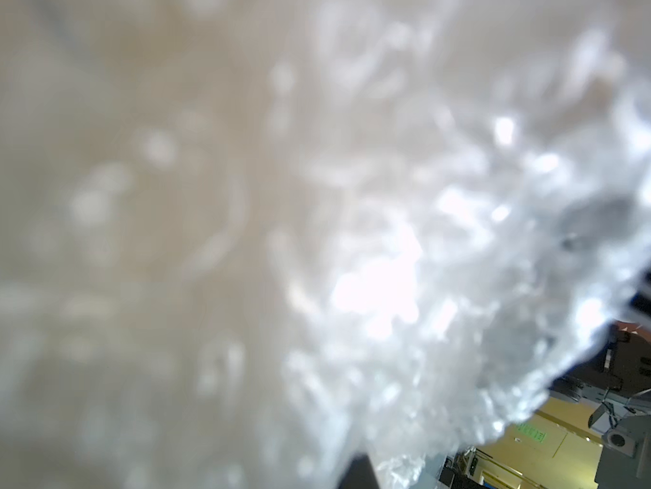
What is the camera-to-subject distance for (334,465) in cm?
7.0

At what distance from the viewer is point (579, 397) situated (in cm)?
33.4

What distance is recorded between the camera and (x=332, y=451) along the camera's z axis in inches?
2.72

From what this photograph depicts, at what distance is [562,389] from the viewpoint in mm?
345

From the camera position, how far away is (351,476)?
67 millimetres
